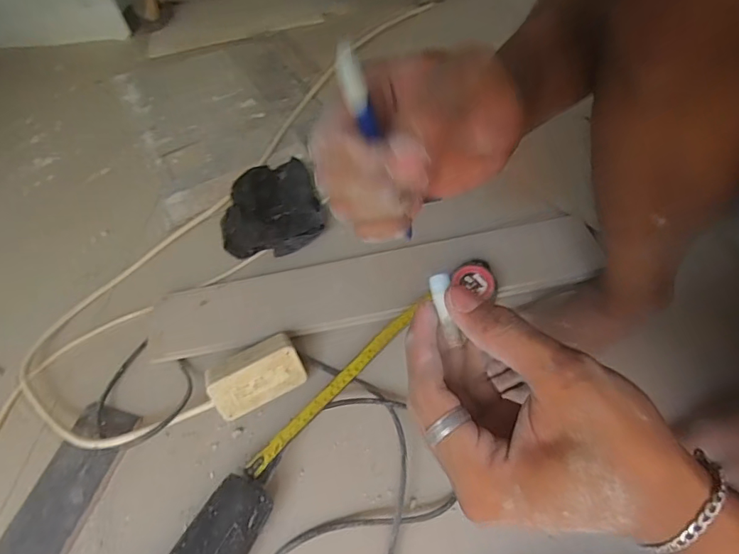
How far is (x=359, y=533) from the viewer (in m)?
0.481

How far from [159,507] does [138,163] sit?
1.950 ft

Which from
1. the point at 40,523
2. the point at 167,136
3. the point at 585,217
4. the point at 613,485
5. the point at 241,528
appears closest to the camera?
the point at 613,485

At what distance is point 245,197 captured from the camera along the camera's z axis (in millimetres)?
749

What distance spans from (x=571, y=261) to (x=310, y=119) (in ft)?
1.754

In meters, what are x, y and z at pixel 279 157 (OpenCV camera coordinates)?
(-0.154, -0.205, 0.836)

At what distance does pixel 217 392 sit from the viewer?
540mm

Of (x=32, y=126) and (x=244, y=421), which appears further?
(x=32, y=126)

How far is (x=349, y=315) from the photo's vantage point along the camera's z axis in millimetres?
621

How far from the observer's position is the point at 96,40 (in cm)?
115.0

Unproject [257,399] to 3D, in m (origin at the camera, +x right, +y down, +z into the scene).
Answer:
(-0.129, 0.141, 0.561)

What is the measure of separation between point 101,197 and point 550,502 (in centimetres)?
83.9

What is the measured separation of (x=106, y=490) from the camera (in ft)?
1.755

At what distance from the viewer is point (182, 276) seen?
2.346 ft

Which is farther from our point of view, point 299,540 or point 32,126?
point 32,126

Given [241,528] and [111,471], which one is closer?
[241,528]

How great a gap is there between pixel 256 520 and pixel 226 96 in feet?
2.595

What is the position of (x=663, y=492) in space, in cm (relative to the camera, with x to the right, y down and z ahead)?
(11.9, 8.7, 19.7)

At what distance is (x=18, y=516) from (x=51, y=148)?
0.671 meters

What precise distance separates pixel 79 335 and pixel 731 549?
27.96 inches

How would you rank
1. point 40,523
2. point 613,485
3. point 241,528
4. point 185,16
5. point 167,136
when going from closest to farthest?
point 613,485
point 241,528
point 40,523
point 167,136
point 185,16

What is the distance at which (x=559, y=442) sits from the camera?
202 mm

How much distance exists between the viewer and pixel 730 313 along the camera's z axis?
0.613 m
